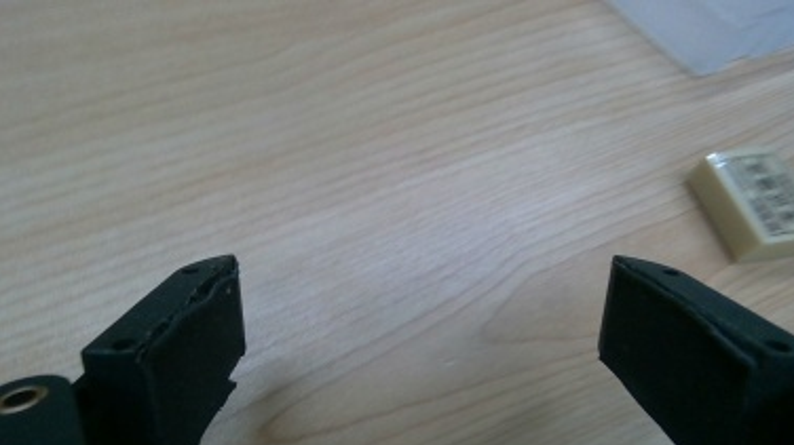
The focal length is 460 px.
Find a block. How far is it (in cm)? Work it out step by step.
Location: (761, 205)
Edges: (726, 153), (788, 254)
Apparent span = √((788 − 726)² + (254 − 153)²) = 119 px
Actual span ≈ 3.3 cm
Depth = focal length × actual span ÷ apparent span = 460 × 3.3 ÷ 119 = 12.8 cm
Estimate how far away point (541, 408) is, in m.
0.111
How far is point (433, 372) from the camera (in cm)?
11.5
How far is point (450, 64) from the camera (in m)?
0.172
